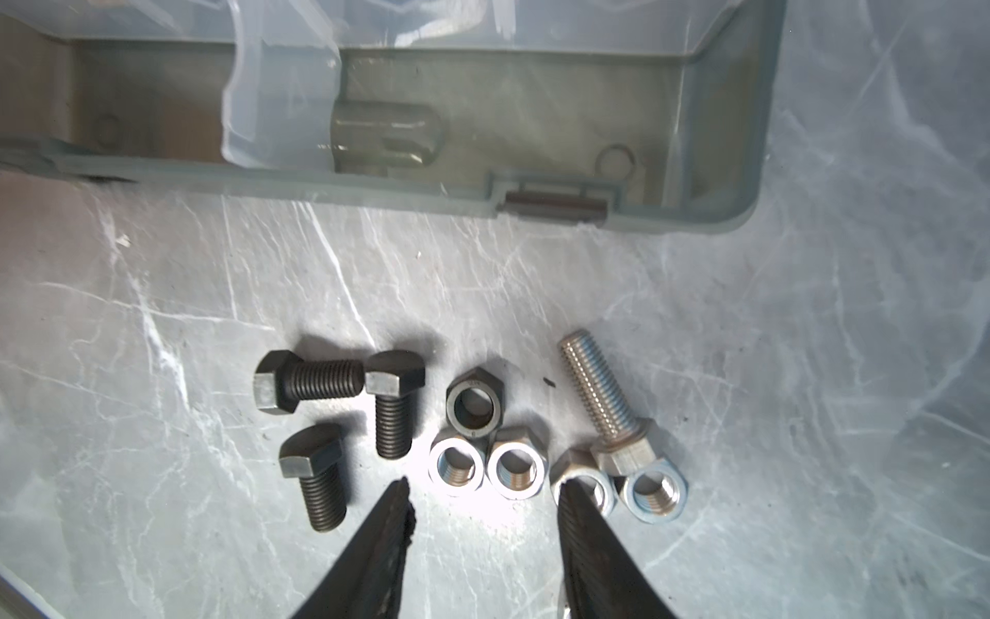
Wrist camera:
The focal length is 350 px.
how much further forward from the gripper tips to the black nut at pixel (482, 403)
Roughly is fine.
6 cm.
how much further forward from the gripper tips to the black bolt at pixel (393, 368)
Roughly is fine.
5 cm.
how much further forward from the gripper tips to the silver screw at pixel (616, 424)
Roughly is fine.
3 cm.
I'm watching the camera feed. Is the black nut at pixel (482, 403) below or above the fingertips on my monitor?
Above.
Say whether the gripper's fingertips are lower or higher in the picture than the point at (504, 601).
Higher.
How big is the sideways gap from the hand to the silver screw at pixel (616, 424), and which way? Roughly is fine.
Right: 5 cm.
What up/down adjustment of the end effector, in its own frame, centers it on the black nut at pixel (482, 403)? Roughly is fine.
Down: 2 cm.
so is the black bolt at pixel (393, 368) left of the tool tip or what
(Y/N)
Y.
